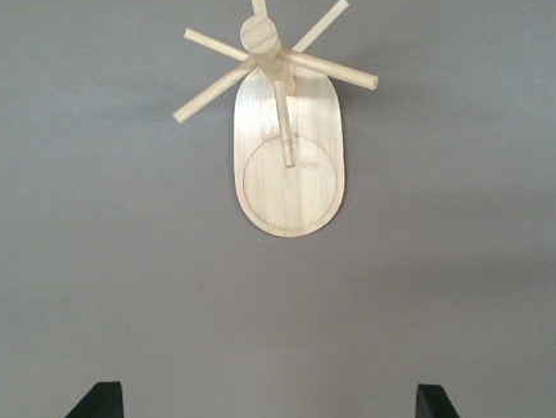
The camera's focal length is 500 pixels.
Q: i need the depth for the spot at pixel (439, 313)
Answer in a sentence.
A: The distance from the camera to the spot at pixel (439, 313) is 64.5 centimeters.
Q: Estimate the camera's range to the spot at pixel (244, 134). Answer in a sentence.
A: From the lens, the spot at pixel (244, 134) is about 62.6 centimeters away.
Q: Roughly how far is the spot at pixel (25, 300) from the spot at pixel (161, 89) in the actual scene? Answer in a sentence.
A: A string stretched from the spot at pixel (25, 300) to the spot at pixel (161, 89) would measure 34.2 centimeters.
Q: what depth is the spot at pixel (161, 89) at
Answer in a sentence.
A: The distance from the camera to the spot at pixel (161, 89) is 63.8 centimeters.
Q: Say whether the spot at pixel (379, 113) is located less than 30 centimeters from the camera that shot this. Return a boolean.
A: false
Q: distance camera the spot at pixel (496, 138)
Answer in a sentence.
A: Seen from the camera, the spot at pixel (496, 138) lies at a depth of 61.2 centimeters.
